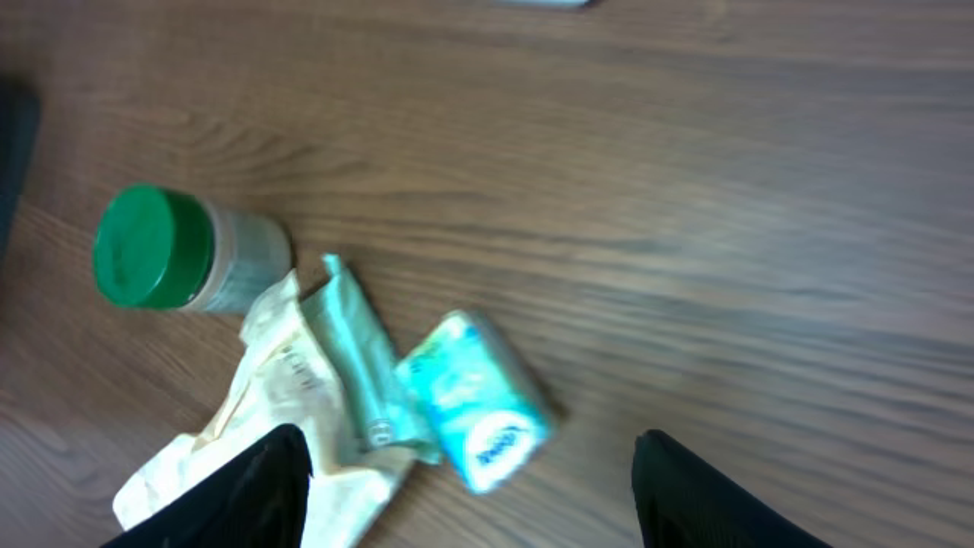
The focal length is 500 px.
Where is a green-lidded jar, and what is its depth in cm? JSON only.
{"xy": [187, 256], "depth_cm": 25.1}
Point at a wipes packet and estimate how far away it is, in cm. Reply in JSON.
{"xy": [461, 373], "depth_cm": 23.2}
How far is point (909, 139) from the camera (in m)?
0.197
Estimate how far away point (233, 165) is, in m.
0.356
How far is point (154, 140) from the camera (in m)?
0.398
